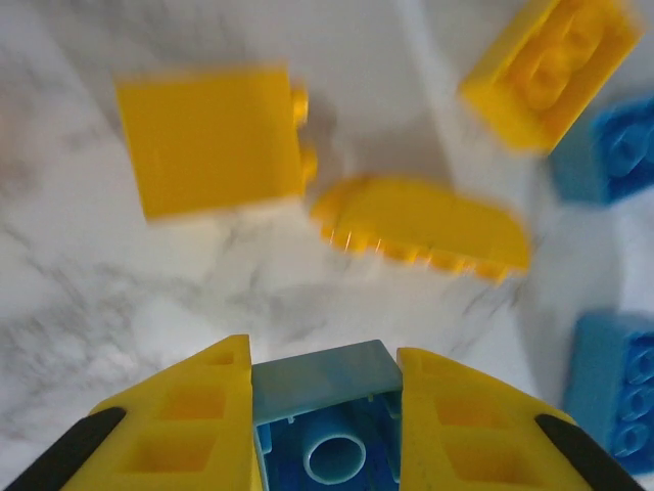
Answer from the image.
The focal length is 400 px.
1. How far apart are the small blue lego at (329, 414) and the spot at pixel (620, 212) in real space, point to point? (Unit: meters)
0.159
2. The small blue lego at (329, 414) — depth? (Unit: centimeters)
7.3
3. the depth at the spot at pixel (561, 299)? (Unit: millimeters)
165
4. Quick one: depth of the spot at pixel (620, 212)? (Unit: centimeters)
16.5
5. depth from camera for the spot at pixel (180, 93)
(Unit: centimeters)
8.9
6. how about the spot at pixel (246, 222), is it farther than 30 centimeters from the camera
no
